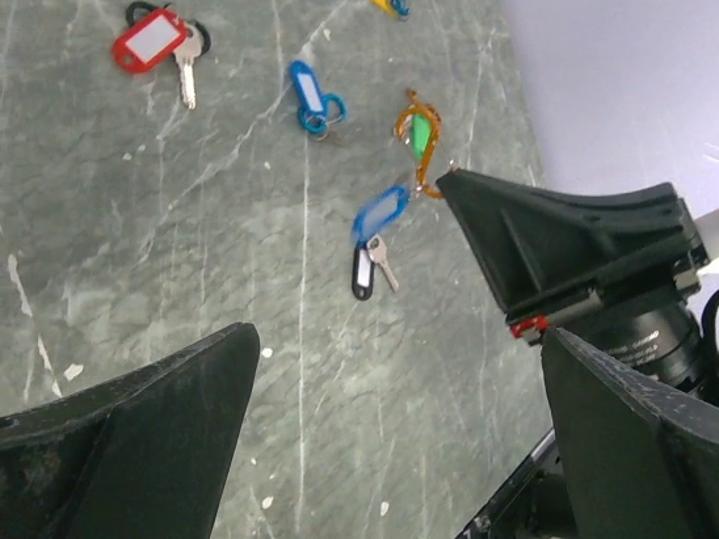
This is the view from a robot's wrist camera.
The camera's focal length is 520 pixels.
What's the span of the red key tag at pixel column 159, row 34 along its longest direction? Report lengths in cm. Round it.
About 5cm
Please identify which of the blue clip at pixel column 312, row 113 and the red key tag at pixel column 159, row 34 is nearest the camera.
The red key tag
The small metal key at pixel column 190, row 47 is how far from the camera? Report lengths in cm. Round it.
About 32cm
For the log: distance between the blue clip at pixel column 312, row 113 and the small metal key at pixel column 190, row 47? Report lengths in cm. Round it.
About 9cm
